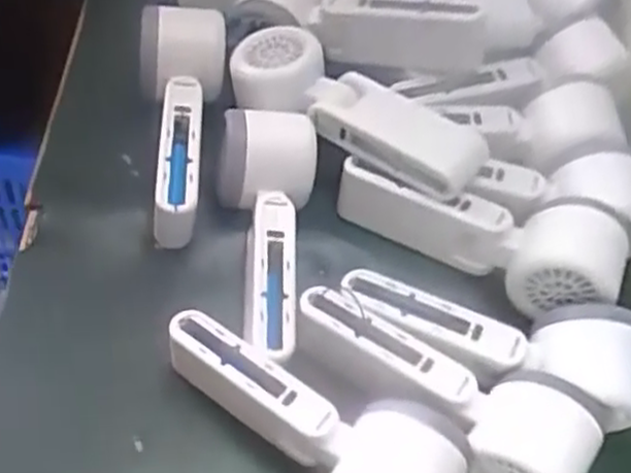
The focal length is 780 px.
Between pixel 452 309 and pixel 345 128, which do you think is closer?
pixel 452 309

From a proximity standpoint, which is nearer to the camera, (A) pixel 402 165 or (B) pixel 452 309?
(B) pixel 452 309

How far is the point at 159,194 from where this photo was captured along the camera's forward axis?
1.457 ft

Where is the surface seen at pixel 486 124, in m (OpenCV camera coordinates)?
(0.102, -0.066, 0.518)

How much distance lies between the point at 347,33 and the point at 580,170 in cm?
16.7

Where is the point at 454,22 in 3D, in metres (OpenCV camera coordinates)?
(0.080, -0.126, 0.516)

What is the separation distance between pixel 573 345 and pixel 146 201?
263 millimetres

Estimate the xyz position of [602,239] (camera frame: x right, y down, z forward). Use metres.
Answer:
(0.155, 0.005, 0.463)

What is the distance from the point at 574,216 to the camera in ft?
1.518

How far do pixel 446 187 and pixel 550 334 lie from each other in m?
0.099

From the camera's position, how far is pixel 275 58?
0.495 m

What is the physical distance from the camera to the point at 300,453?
399mm

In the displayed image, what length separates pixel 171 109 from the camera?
0.469m

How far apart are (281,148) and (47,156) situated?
5.87 inches

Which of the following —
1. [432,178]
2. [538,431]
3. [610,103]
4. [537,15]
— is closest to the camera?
[538,431]

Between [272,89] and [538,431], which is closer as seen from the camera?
[538,431]

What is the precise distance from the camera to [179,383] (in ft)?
1.355

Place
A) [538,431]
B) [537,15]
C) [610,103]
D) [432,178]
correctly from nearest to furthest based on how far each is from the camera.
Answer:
[538,431] < [432,178] < [610,103] < [537,15]

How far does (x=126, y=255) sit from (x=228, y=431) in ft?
0.410

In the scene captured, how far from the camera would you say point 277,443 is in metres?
0.399

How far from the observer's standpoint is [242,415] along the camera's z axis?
40.4 cm

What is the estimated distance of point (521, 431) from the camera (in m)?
0.396

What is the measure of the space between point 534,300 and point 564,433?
0.294ft
